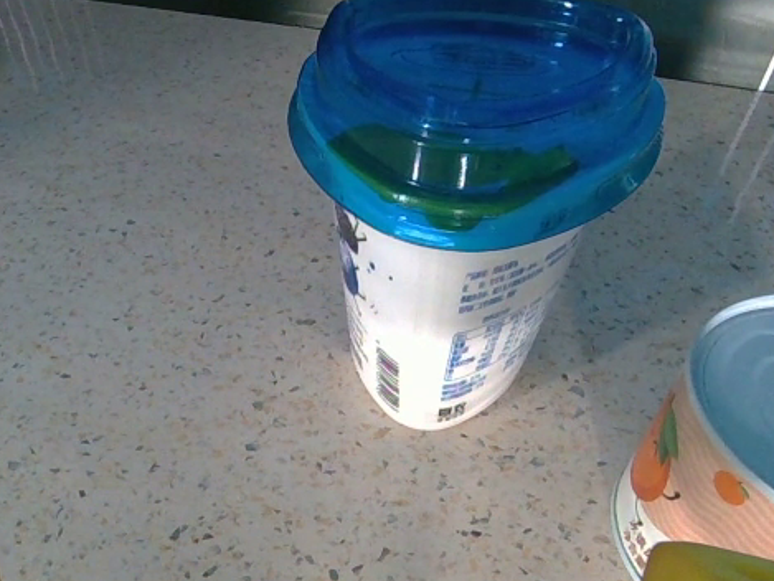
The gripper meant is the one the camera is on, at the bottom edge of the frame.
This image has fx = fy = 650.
* **fingertip distance (the blue-lidded cup at column 471, row 208):** 8.0 cm
* **forward gap from the jaw tips along the tool axis to the can at column 753, row 431:** 4.7 cm
* **the can at column 753, row 431 left-right offset from the gripper axis:** Right 9.4 cm
